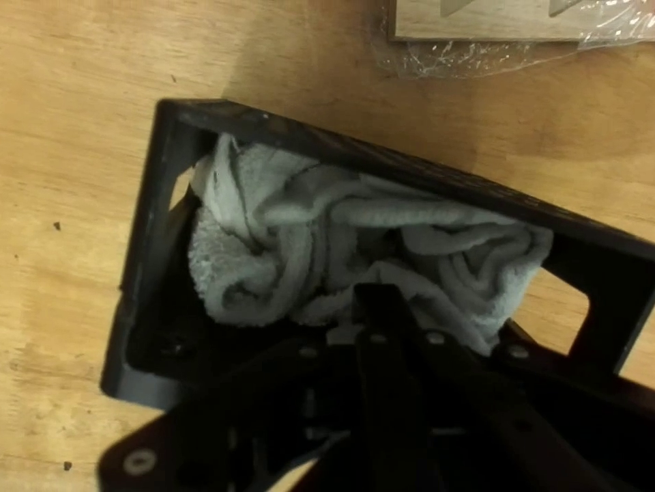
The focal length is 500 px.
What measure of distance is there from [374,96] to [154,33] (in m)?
0.11

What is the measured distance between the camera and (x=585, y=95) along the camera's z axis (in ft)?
0.84

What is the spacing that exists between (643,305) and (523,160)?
12.0 centimetres

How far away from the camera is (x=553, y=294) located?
0.931 feet

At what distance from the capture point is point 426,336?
0.428 ft

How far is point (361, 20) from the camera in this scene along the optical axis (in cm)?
23.7

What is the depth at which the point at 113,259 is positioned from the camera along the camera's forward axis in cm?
25.3

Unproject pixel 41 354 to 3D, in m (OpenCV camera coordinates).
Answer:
(-0.156, 0.060, 0.262)

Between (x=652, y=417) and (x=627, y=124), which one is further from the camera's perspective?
(x=627, y=124)

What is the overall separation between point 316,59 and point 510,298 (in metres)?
0.14

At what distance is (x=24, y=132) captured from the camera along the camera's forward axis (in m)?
0.23

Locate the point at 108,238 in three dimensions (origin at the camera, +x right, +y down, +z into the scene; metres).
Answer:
(-0.113, -0.004, 0.250)

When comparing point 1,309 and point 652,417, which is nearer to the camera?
point 652,417

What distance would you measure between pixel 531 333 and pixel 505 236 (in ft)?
0.45

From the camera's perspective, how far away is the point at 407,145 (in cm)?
25.4

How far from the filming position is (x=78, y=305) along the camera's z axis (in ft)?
0.84

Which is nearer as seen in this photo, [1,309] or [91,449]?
[1,309]

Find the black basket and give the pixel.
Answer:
(415,175)
